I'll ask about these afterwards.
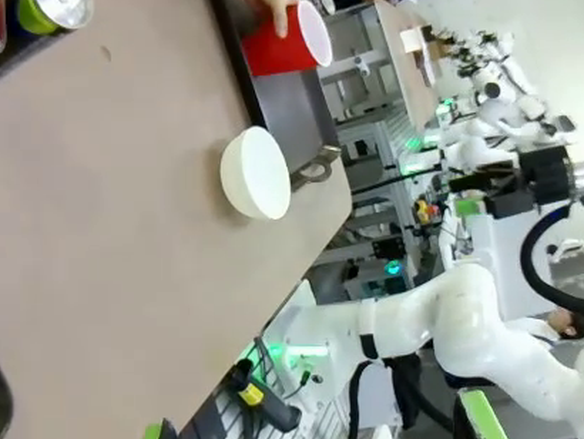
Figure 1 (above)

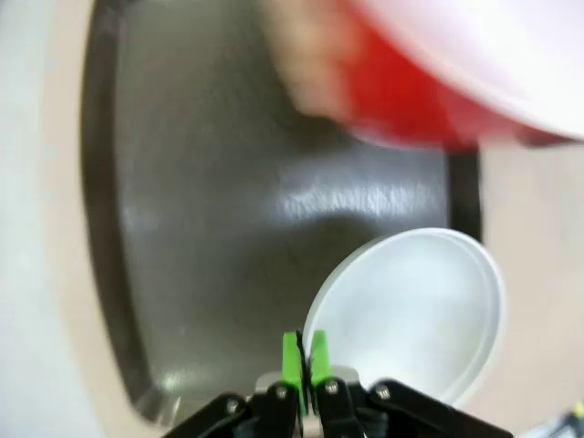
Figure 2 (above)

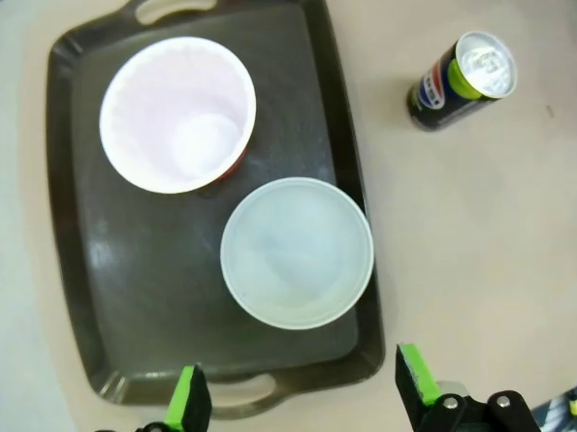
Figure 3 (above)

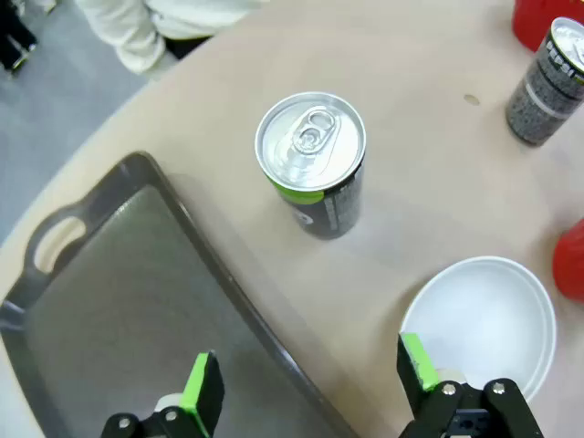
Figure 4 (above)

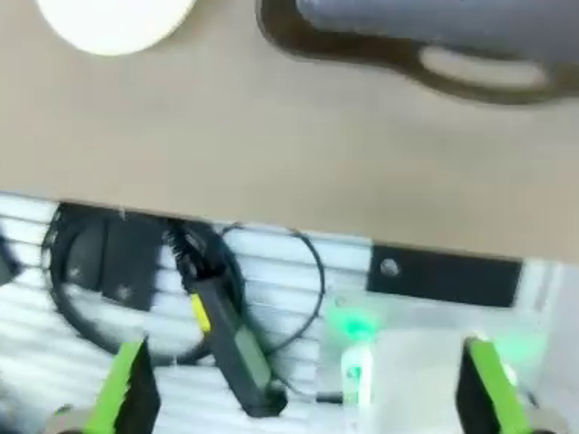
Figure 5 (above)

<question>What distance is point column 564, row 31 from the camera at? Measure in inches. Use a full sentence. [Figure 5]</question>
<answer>The scene depth at point column 564, row 31 is 12.1 in.</answer>
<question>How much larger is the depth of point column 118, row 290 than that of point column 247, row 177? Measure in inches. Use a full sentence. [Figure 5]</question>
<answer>Measured from the camera, point column 118, row 290 sits behind point column 247, row 177 by 8.2 in.</answer>
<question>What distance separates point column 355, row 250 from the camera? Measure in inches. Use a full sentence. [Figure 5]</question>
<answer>Measured from the camera, point column 355, row 250 is 21.2 in away.</answer>
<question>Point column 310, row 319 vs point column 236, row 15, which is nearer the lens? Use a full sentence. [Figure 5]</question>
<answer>Of point column 310, row 319 and point column 236, row 15, the lower depth value goes to point column 236, row 15.</answer>
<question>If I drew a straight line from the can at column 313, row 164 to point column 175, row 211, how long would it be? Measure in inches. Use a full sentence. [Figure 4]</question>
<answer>The distance separating the can at column 313, row 164 and point column 175, row 211 is roughly 5.6 in.</answer>
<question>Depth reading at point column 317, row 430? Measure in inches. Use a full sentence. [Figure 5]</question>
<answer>The estimated depth of point column 317, row 430 from the camera is 23.8 in.</answer>
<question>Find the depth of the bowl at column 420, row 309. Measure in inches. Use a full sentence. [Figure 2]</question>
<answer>The bowl at column 420, row 309 has a depth from the camera of 6.0 in.</answer>
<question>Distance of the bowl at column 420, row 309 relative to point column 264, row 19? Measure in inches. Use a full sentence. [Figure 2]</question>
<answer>The actual distance between point column 264, row 19 and the bowl at column 420, row 309 is close to 8.7 in.</answer>
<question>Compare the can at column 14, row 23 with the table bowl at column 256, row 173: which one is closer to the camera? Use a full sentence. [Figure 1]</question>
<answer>The nearer to the camera, of the can at column 14, row 23 and the table bowl at column 256, row 173, is the can.</answer>
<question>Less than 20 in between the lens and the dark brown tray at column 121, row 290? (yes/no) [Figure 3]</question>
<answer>Yes.</answer>
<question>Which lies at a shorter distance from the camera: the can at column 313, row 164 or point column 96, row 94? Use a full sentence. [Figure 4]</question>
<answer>In the comparison between the can at column 313, row 164 and point column 96, row 94, the closer to the camera is the can at column 313, row 164.</answer>
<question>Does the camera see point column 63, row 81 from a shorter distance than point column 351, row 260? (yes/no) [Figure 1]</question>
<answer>Yes.</answer>
